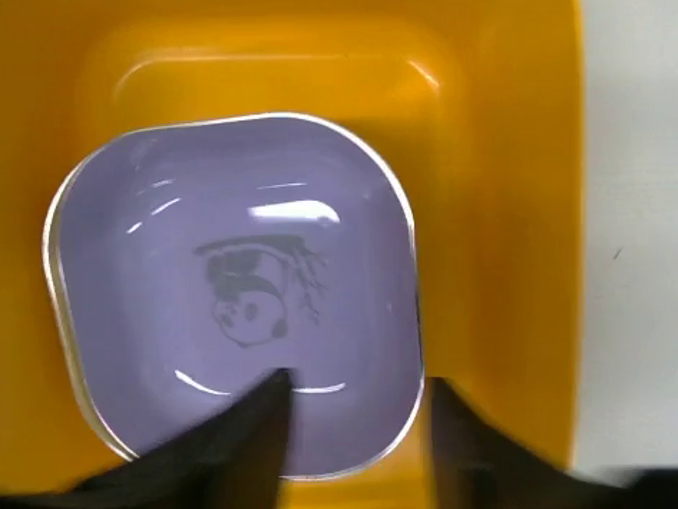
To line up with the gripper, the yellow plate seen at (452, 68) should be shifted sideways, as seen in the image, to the left.
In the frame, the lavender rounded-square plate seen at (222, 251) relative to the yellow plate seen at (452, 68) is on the left.
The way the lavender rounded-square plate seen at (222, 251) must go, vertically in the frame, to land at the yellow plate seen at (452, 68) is up.
